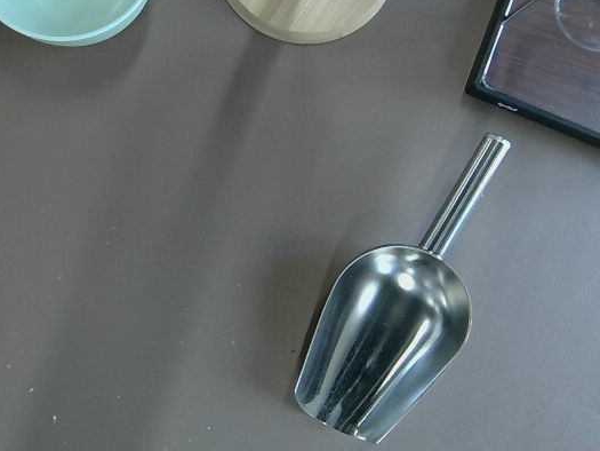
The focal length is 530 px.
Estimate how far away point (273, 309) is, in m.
0.400
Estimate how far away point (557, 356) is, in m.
0.399
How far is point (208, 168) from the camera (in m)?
0.413
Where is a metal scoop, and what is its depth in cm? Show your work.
Location: (392, 325)
Endpoints: (372, 251), (470, 322)
Apparent size = √((470 - 372)² + (322 - 251)²) = 121 px
True size ≈ 8.1 cm
Distance = focal length · true size / apparent size = 530 · 8.1 / 121 = 35.5 cm
